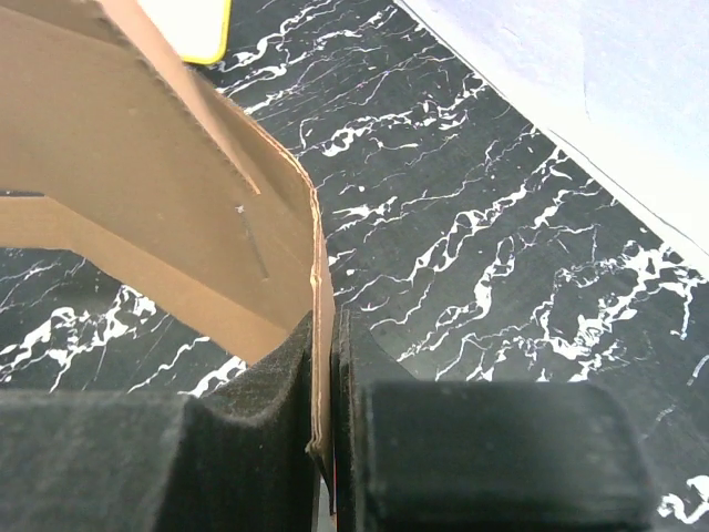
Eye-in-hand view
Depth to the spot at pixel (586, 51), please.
40.2 cm

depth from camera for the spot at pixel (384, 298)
39.4 cm

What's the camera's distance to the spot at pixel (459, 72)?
49.4 cm

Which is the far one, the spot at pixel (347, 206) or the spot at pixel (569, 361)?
the spot at pixel (347, 206)

